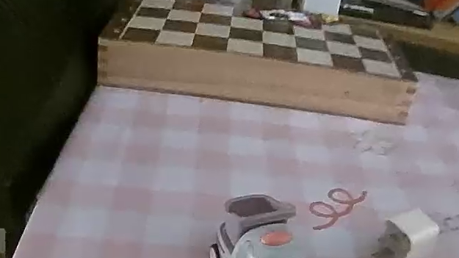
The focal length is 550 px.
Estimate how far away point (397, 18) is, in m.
0.637
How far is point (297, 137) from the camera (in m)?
0.456
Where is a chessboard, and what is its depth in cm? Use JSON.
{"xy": [192, 47], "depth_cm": 45.6}
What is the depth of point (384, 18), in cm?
63.0
